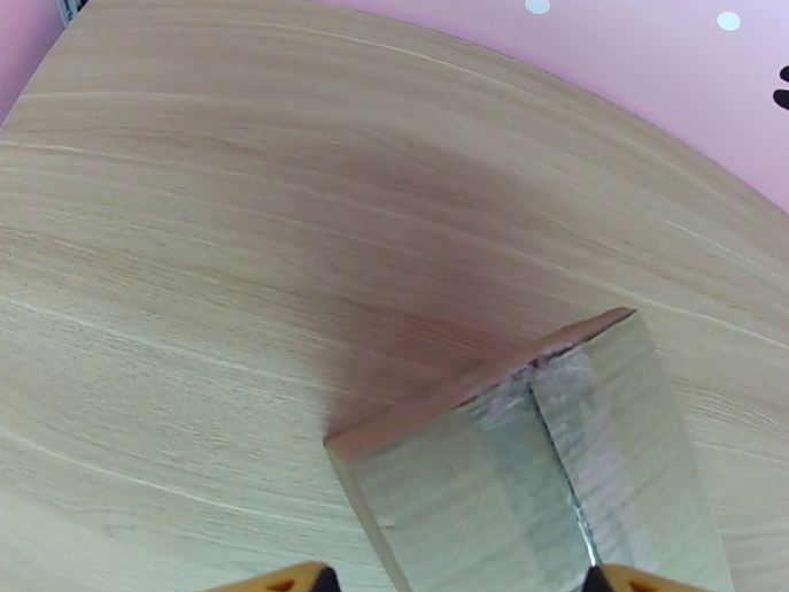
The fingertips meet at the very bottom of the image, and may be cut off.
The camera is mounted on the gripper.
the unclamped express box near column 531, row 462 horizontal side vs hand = right
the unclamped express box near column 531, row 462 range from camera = 16.3 cm
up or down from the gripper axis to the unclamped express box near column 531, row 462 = down
